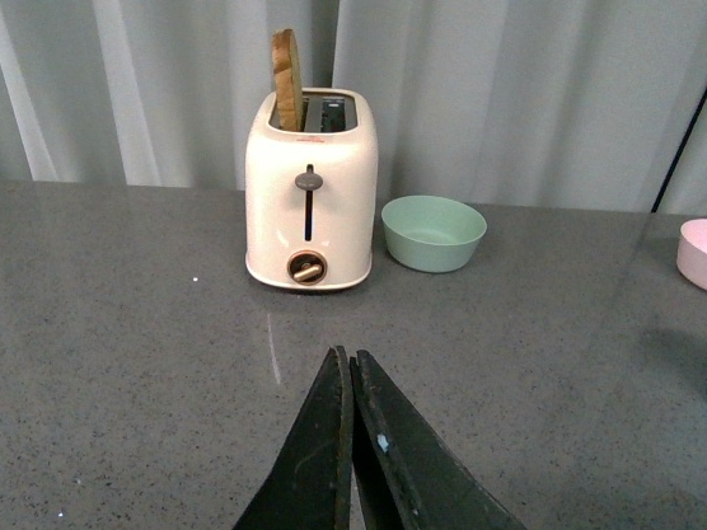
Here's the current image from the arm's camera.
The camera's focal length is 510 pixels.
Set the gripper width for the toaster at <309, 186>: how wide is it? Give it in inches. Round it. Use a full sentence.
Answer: The real-world width of the toaster at <309, 186> is close to 5 in.
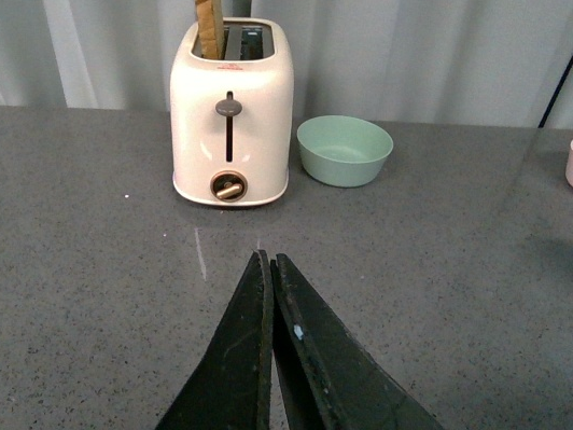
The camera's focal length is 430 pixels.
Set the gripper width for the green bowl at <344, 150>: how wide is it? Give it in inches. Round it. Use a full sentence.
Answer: The real-world width of the green bowl at <344, 150> is close to 4 in.
